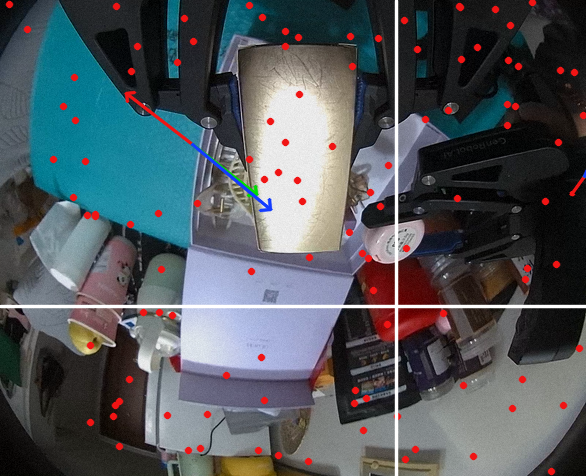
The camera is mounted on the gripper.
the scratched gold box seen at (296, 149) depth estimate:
3.4 inches
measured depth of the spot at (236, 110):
2.9 inches
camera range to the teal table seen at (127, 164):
8.4 inches
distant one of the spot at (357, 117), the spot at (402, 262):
the spot at (402, 262)
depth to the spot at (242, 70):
2.7 inches
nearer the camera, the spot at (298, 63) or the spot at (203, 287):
the spot at (298, 63)
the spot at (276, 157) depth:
3.5 inches
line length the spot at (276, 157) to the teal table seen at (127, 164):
9.5 inches
